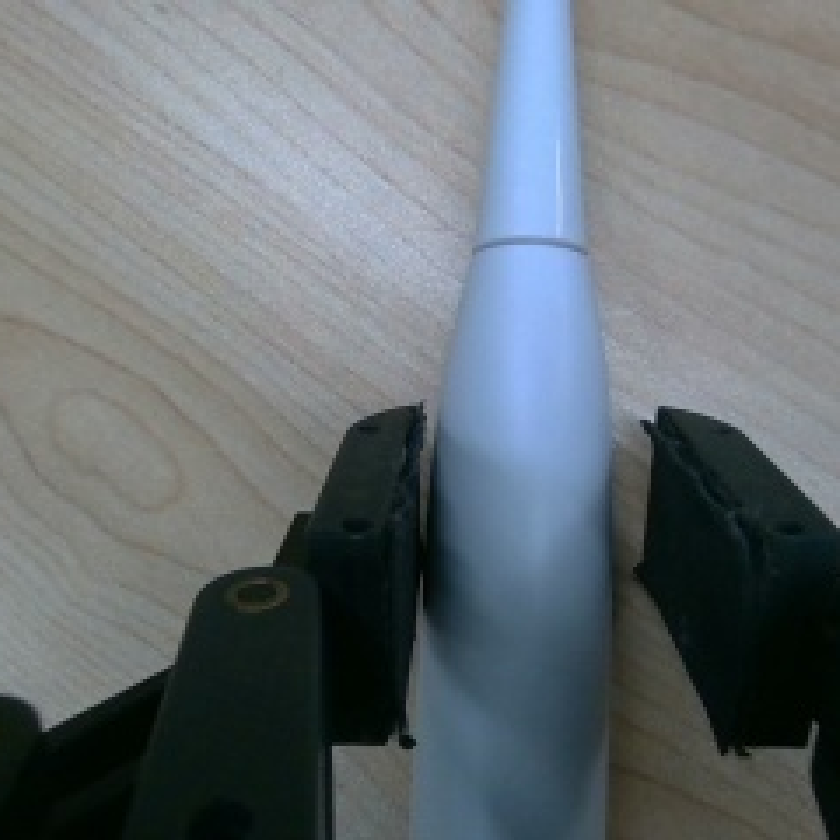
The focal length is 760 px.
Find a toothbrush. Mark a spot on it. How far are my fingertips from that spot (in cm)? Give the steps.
Where the fingertips would meet: at (530, 478), depth: about 11.2 cm
Toothbrush: at (516, 638), depth: about 8.0 cm
Forward = object depth - fingertip depth = 8.0 - 11.2 = -3.2 cm
Right of the fingertips: about -0.4 cm
Down from the fingertips: about 1.5 cm
Straight-line distance = sqrt(forward^2 + right^2 + down^2) = sqrt((-3.2)^2 + (-0.4)^2 + 1.5^2) = 3.6 cm
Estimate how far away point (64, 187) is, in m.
0.122
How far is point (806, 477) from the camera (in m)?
0.111
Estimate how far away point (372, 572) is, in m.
0.069
